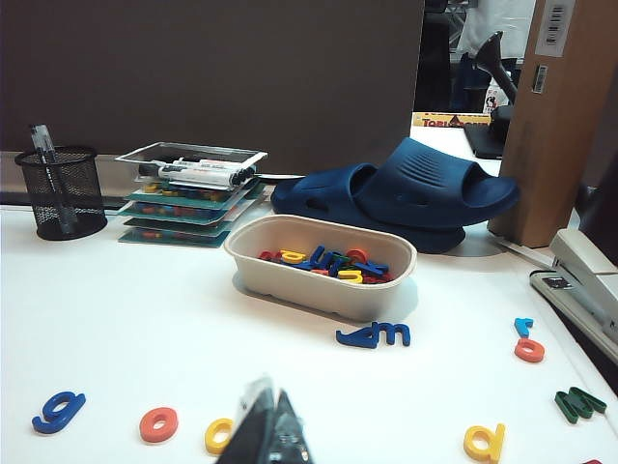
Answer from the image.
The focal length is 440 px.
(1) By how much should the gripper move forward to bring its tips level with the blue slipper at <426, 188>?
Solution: 15.6 inches
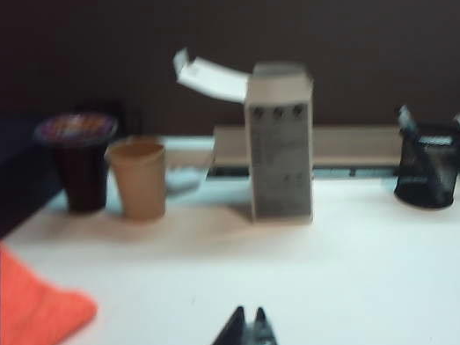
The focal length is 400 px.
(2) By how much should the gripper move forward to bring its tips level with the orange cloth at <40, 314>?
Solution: 7.1 inches
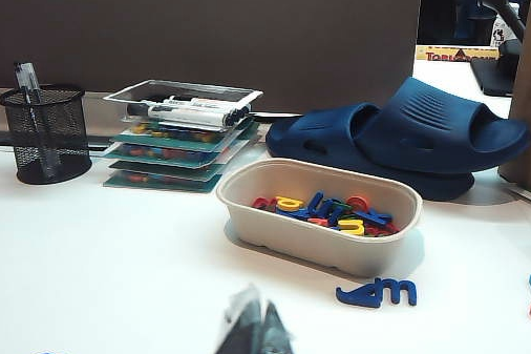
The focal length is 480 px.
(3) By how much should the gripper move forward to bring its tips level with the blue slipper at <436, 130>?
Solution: 14.9 inches
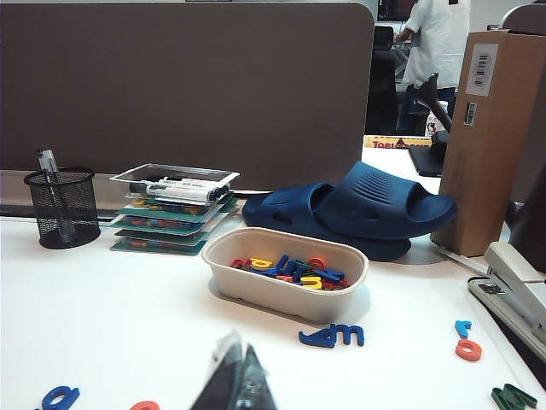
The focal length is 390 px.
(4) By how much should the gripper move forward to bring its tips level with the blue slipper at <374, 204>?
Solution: 15.0 inches
